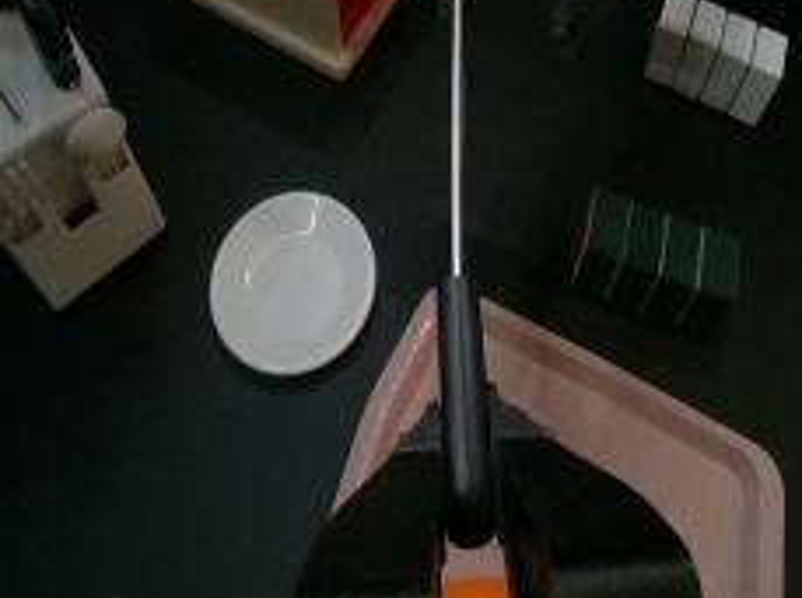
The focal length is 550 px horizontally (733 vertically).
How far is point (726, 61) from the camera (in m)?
0.36
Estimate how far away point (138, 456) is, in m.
0.29
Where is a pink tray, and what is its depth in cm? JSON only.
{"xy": [716, 487], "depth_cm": 29.1}
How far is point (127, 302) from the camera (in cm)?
32.0
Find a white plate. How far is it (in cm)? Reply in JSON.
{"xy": [295, 281], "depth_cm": 32.4}
